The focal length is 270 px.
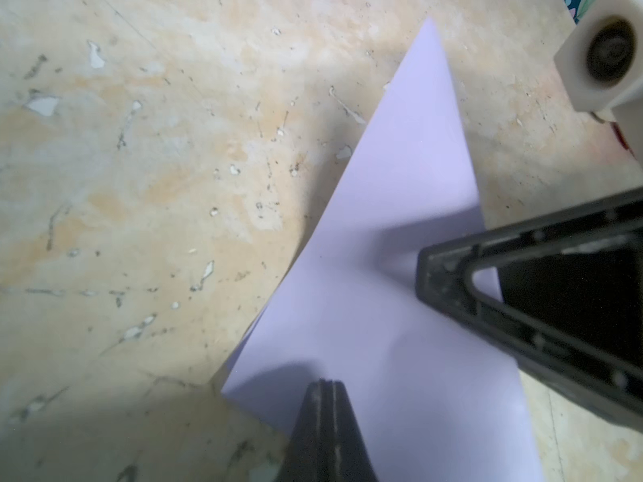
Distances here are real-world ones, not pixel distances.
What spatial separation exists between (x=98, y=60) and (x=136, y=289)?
84mm

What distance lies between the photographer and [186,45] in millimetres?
121

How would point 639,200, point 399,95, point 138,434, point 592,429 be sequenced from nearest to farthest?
point 639,200 < point 138,434 < point 399,95 < point 592,429

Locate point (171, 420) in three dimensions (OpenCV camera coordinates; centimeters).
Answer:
(-4.6, 5.2, 8.4)

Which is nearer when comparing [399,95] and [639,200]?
[639,200]

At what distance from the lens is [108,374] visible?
0.267 ft

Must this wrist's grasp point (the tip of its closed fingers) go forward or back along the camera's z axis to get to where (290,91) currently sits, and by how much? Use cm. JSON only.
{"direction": "forward", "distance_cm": 4.3}

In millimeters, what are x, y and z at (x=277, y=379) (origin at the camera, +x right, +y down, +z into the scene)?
(-15, 45, 93)

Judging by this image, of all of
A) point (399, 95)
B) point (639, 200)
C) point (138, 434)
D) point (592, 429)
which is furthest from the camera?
point (592, 429)

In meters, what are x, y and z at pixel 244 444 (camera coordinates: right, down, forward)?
(-0.025, 0.063, 0.089)

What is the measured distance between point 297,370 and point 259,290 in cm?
3.1

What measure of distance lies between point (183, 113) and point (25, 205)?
0.192ft

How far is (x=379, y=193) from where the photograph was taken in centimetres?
11.0

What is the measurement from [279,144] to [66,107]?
0.248ft

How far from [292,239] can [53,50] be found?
0.349ft

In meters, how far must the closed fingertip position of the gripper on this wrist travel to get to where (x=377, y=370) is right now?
0.020

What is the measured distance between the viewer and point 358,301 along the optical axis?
0.105 metres

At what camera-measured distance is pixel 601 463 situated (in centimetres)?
15.9

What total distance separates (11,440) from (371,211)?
0.123m

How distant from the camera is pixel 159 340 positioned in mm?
88

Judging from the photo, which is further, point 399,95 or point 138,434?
point 399,95

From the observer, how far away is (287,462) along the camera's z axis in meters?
0.062

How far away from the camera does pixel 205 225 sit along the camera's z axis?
0.339 ft

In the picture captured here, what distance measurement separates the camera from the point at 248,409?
9.1 cm

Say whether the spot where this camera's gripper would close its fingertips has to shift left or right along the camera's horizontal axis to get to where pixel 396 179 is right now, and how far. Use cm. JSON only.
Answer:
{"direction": "right", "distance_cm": 2.8}

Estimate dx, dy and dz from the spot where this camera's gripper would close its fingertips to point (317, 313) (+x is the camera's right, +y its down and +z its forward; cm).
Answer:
(-0.4, -2.6, 0.6)

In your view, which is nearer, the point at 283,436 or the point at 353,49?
the point at 283,436
